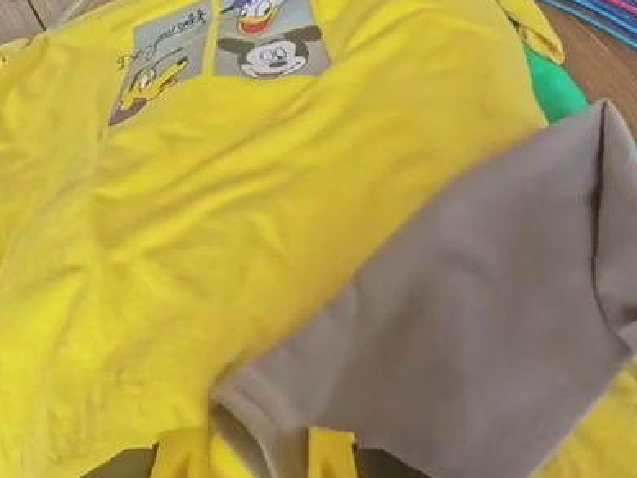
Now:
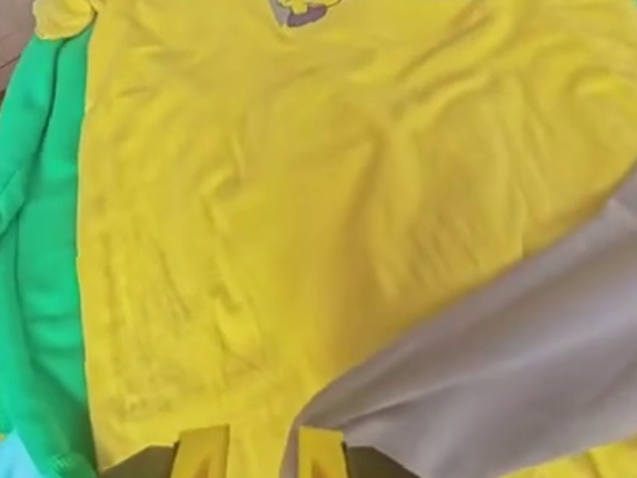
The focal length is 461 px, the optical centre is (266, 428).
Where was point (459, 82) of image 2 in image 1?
[239, 184]
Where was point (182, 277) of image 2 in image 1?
out of view
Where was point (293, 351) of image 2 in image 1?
out of view
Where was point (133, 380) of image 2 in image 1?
out of view
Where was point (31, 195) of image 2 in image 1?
out of view
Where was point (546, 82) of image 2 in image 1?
[357, 175]
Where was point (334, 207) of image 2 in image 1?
[37, 344]
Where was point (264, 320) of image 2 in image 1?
out of view
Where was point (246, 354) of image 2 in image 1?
out of view
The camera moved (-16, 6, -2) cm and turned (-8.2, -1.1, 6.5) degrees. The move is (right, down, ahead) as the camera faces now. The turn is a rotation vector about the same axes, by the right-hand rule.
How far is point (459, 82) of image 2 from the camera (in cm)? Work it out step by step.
In image 1: (239, 184)
Lens distortion: too large to triangulate
Depth by eye ≈ 24.5 cm
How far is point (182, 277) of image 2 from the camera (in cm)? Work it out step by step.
In image 1: out of view, so can't triangulate
Depth by eye ≈ 26.1 cm
